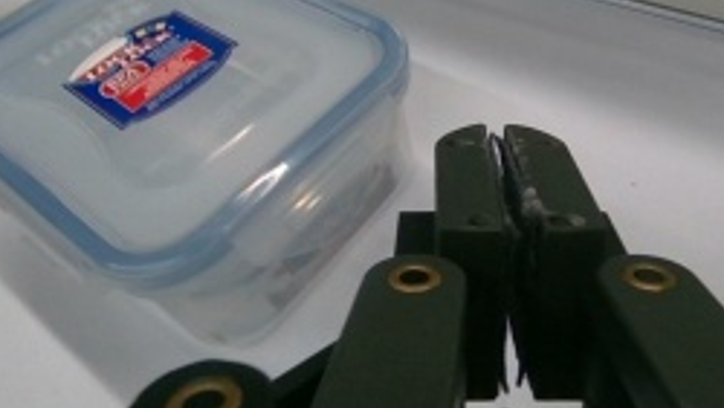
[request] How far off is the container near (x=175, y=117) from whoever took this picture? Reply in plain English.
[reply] The depth is 153 mm.
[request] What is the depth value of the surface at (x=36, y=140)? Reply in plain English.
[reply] That's 162 mm.
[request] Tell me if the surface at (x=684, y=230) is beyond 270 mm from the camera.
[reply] no
